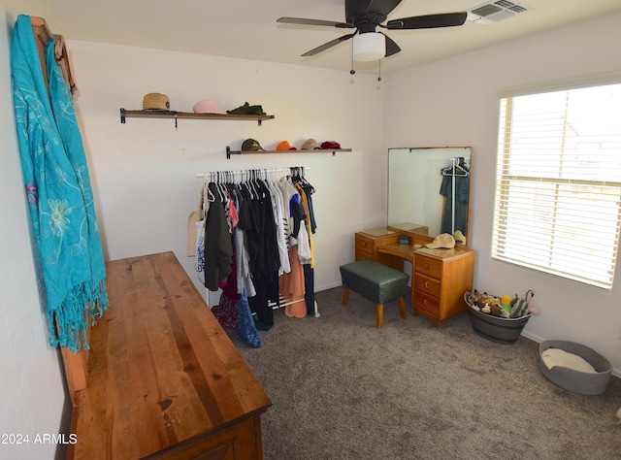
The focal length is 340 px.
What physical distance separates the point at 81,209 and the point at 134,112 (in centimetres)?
195

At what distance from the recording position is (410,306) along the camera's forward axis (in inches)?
143

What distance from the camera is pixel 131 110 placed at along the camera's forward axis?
2.75 meters

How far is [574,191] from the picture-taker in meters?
2.55

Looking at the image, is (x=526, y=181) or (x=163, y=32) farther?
(x=526, y=181)

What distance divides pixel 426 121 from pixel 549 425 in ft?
9.30

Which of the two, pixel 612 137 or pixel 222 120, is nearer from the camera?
pixel 612 137

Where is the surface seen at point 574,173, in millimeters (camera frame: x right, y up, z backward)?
(1979, 425, -2539)

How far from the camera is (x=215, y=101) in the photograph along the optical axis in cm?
313

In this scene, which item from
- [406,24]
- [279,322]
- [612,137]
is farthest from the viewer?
[279,322]

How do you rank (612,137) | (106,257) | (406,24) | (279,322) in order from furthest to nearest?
(279,322), (106,257), (612,137), (406,24)

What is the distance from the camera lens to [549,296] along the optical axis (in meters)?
2.80

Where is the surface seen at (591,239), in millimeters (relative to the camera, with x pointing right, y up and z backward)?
(2074, -68, -2504)

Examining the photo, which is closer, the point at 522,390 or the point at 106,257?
the point at 522,390

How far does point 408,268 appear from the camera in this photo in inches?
161

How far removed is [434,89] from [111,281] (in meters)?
3.39

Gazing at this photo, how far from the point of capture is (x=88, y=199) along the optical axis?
1.15m

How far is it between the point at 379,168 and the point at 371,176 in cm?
16

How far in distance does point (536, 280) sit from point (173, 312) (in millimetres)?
2858

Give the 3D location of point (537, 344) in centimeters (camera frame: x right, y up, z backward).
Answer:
(192, -97, -287)

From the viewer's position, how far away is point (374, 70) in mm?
3814

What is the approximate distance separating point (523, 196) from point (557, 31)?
49.1 inches

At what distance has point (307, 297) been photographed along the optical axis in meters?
3.44
